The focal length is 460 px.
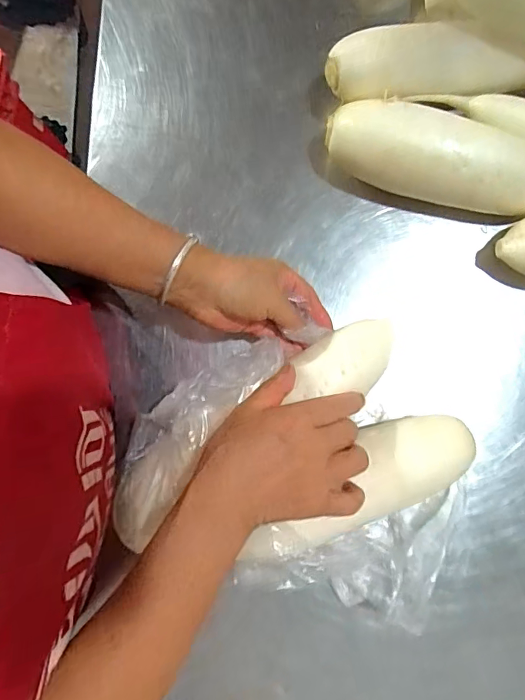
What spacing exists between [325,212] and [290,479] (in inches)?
10.46

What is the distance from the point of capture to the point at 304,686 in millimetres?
445

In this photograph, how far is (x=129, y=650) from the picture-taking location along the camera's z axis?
0.978 ft

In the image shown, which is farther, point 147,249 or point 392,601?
point 392,601

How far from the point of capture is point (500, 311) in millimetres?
434

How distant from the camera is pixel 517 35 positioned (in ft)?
1.203

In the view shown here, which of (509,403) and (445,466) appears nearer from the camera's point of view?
(445,466)

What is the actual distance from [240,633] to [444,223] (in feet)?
1.416

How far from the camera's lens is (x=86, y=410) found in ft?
0.933

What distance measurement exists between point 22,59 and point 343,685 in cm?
152.5

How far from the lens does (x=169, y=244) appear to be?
33.9 cm

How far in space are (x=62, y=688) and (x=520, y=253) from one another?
0.445 m

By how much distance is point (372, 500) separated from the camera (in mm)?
381

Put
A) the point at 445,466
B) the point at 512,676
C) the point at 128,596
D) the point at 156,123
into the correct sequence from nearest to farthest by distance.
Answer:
the point at 128,596, the point at 445,466, the point at 512,676, the point at 156,123

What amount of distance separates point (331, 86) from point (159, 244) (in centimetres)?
23.3

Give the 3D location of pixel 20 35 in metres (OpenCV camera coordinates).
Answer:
(-0.670, -0.893, 1.252)

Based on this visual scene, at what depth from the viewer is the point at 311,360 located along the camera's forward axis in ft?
1.268

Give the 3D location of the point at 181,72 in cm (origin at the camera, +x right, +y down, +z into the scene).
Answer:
(-8.9, -31.3, 48.2)

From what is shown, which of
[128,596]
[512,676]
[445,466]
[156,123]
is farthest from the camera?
[156,123]

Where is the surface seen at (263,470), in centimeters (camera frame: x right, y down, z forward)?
(0.4, 7.5, 32.0)

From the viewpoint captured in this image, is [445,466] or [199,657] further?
[199,657]

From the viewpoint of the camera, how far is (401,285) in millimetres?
450

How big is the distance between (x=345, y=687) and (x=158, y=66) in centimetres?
64.0
